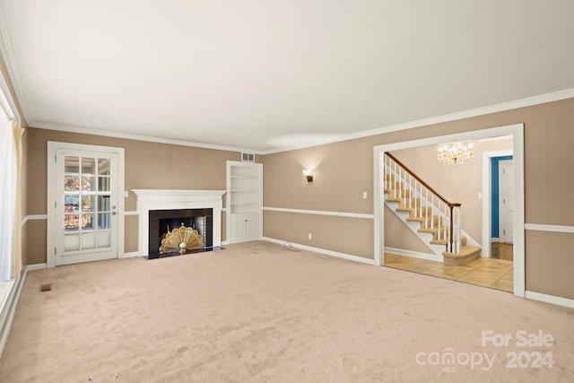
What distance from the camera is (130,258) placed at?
568 centimetres

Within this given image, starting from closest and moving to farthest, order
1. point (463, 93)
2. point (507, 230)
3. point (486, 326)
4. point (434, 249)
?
point (486, 326) → point (463, 93) → point (434, 249) → point (507, 230)

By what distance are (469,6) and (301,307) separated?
3033 millimetres

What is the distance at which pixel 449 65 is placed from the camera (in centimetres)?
269

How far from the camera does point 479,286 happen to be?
4109 millimetres

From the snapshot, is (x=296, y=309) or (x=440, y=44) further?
(x=296, y=309)

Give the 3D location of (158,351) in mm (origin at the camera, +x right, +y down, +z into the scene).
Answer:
(-1041, 1291, 2387)

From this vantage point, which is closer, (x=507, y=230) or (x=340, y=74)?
(x=340, y=74)

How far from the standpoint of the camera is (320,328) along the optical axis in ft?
9.18

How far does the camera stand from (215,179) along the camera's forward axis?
709 cm

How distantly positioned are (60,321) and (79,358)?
2.95 ft

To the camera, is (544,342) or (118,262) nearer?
(544,342)

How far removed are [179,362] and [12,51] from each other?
9.48 ft

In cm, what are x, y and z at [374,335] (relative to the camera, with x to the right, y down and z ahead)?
(79, 130, 268)

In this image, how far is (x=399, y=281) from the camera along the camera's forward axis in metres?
4.32

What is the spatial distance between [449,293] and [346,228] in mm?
2322

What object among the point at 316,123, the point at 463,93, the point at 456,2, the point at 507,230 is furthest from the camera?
the point at 507,230

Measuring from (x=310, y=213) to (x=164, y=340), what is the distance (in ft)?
14.5

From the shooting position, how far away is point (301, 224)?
6.81m

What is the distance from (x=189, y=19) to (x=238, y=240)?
592cm

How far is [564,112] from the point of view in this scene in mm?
3398

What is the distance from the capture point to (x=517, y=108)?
3707 mm

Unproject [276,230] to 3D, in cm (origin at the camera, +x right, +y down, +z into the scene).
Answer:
(-26, 100, 748)
